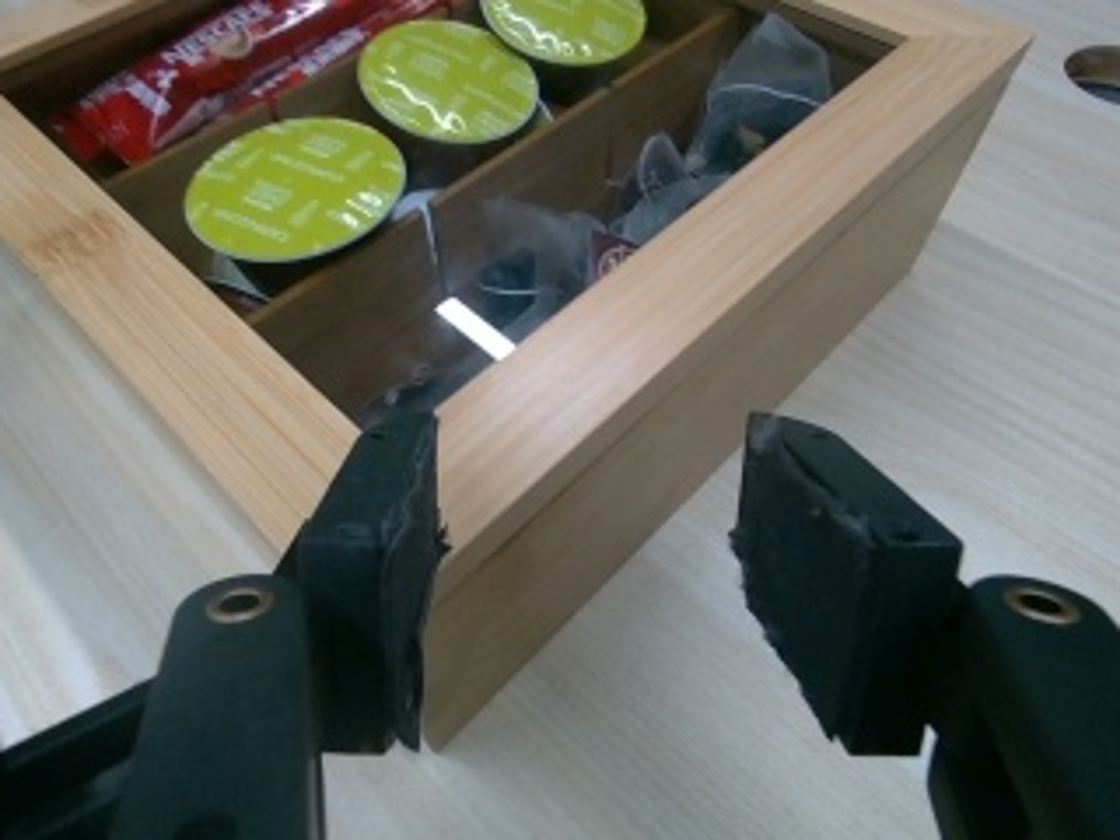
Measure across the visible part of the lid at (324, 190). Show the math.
Real size ≈ 5.3 cm
Endpoints: (187, 190), (400, 190)
Apparent size = 400 - 187 = 213 px
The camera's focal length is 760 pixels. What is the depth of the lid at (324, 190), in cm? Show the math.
Distance from the camera = focal length · real size / apparent size = 760 · 5.3 / 213 = 18.9 cm
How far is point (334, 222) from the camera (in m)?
0.175
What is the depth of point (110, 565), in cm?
21.8
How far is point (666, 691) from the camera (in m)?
0.193
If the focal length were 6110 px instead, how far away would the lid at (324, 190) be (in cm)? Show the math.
Distance from the camera = focal length · real size / apparent size = 6110 · 5.3 / 213 = 152.0 cm
